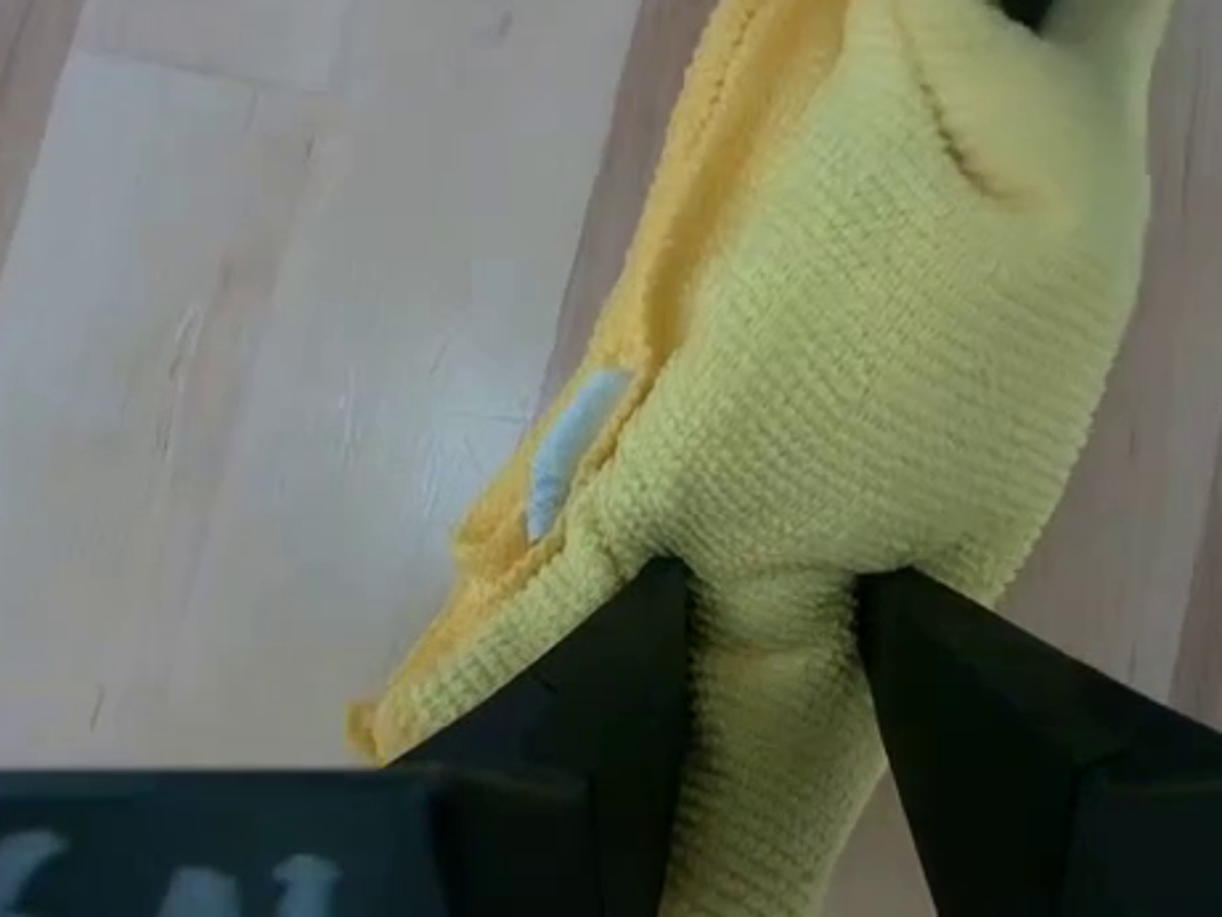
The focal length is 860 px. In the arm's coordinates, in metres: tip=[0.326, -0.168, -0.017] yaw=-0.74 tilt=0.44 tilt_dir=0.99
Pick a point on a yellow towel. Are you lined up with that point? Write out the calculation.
Yellow towel: at (857, 332)
Going straight down, the gripper lands at: (770, 598)
Offset right in the picture ≈ 0.011 m
Offset up in the picture ≈ 0.030 m
Picture right, in the arm's axes = (cos(yaw), sin(yaw)) = (cos(-0.74), sin(-0.74)) = (0.738, -0.674)
Picture up, in the arm's axes = (-sin(yaw), cos(yaw)) = (0.674, 0.738)
Move = offset right · picture right + offset up · picture up = 0.011 · (0.738, -0.674) + 0.030 · (0.674, 0.738) = (0.028, 0.015) m
Goal = tip + move = (0.326, -0.168) + (0.028, 0.015) = (0.354, -0.153) m
Length of the move = √(0.028² + 0.015²) = 0.032 m
Lined up (within 0.02 m)? 0.032 ≥ 0.02, so no
